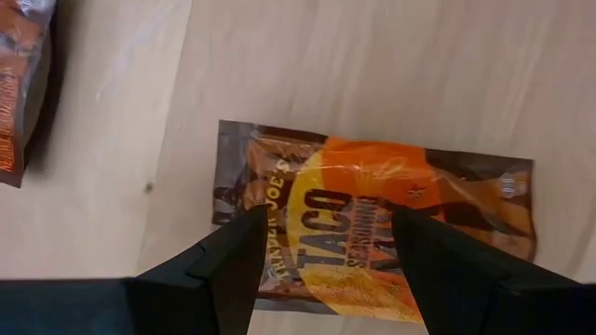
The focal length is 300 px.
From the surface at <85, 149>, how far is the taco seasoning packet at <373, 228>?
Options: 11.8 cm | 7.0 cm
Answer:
11.8 cm
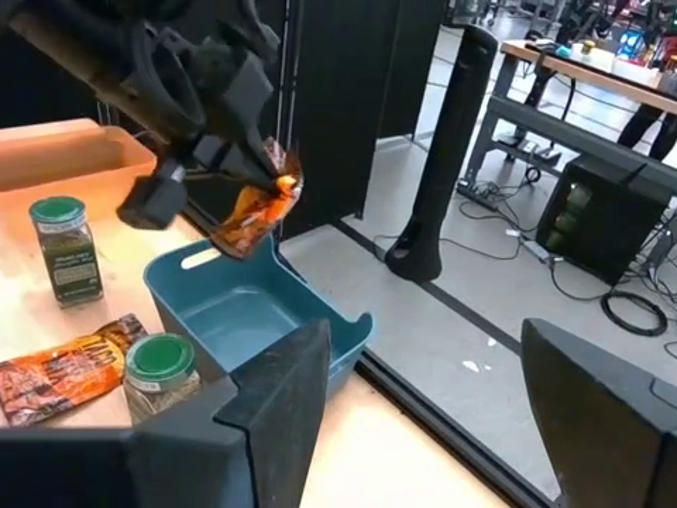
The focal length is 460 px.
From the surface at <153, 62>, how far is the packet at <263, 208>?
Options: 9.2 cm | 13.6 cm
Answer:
13.6 cm
